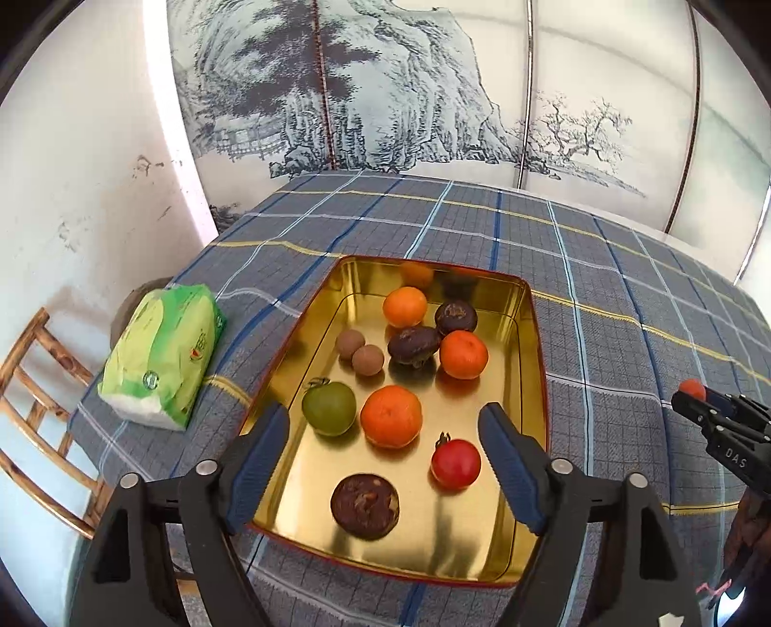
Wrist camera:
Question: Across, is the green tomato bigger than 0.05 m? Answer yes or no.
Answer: No

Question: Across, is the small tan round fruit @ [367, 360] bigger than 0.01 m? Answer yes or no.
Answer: Yes

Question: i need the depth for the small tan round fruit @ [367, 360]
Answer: 0.23 m

